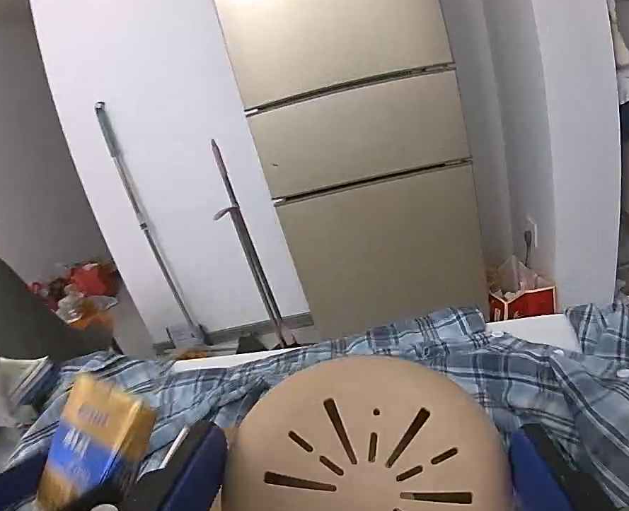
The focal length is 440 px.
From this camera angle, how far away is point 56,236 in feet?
9.417

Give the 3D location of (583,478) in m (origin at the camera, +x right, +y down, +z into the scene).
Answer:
(0.057, 0.046, 0.070)

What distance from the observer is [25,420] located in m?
0.428

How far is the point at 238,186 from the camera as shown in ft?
5.377

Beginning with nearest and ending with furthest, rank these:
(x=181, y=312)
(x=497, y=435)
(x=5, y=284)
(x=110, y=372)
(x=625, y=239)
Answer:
(x=497, y=435)
(x=110, y=372)
(x=5, y=284)
(x=625, y=239)
(x=181, y=312)

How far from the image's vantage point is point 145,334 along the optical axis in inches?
86.16

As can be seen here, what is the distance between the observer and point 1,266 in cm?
93.4

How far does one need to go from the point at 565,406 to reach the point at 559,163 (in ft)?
3.372

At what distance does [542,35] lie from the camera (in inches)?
36.75

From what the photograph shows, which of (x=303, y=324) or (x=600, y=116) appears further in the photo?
(x=303, y=324)

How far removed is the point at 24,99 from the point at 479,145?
314.5cm

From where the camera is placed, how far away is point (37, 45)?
2.719 metres

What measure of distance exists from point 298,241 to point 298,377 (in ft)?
3.481

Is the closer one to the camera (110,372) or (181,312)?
(110,372)

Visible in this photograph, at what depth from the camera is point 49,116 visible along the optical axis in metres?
2.876

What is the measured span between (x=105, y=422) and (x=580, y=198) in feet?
4.288

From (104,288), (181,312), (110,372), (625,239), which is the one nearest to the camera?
(110,372)

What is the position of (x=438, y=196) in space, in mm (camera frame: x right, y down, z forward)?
(313, -155, 1078)

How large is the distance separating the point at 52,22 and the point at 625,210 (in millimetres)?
2312

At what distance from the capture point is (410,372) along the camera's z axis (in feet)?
0.374

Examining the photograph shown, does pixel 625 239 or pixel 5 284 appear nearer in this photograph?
pixel 5 284

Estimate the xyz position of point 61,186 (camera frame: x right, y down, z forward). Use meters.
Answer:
(-1.968, -0.585, 2.954)

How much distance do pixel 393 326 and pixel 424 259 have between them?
2.381 ft
